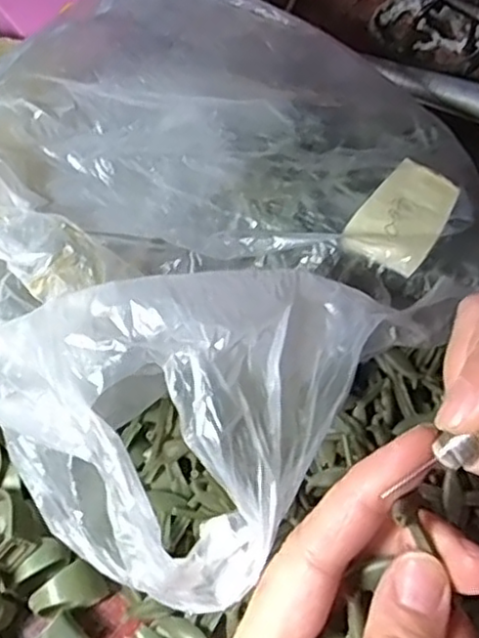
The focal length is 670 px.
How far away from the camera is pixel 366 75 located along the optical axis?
1.063ft

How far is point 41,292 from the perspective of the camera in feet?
0.78

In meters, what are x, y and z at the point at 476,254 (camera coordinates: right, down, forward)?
(0.100, -0.028, 0.293)

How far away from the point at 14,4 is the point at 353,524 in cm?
32.3

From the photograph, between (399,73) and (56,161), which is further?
(399,73)

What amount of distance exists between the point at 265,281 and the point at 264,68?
119mm

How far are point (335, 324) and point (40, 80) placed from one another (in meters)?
0.14

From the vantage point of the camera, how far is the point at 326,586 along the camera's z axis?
193 millimetres

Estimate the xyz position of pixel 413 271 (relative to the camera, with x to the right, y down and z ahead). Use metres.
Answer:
(0.070, -0.020, 0.277)

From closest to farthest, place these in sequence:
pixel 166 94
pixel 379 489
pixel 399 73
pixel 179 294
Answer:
1. pixel 379 489
2. pixel 179 294
3. pixel 166 94
4. pixel 399 73

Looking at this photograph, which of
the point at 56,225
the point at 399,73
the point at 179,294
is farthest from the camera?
the point at 399,73

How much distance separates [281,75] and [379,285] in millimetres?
105

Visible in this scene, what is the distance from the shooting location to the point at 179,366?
0.21 meters

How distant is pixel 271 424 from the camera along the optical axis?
215 mm

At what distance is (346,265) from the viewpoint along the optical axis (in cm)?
27.8

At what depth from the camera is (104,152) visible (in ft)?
0.87

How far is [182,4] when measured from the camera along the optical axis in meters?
0.30

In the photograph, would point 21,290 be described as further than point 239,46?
No

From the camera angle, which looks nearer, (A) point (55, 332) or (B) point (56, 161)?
(A) point (55, 332)

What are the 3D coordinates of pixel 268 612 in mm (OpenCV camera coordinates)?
(7, 80, 194)

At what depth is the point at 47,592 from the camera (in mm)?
249

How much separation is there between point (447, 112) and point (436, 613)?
11.25 inches

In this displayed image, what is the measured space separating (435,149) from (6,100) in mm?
197
